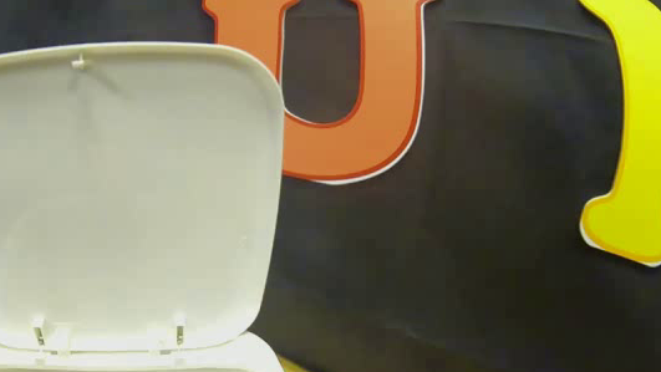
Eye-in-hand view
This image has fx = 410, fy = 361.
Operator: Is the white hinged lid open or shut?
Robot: Open, standing upright
Operator: Tell me if the raised lid @ <106, 189> is beyond 340 millimetres from the camera. Answer yes or no.
Robot: no
Operator: Camera distance of the spot at pixel <4, 138> in millimetres?
Robot: The spot at pixel <4, 138> is at a depth of 148 millimetres.
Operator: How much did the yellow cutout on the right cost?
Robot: The photo gives no way to tell what it cost.
Operator: Tell me how far into the scene the spot at pixel <303, 87> sits, measured from the camera. Give it in millimetres.
Robot: The spot at pixel <303, 87> sits 462 millimetres from the camera.
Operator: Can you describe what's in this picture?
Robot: A white plastic lid on hinges stands at the left in front of a black backdrop decorated with an orange letter-like cutout and a yellow curved one.
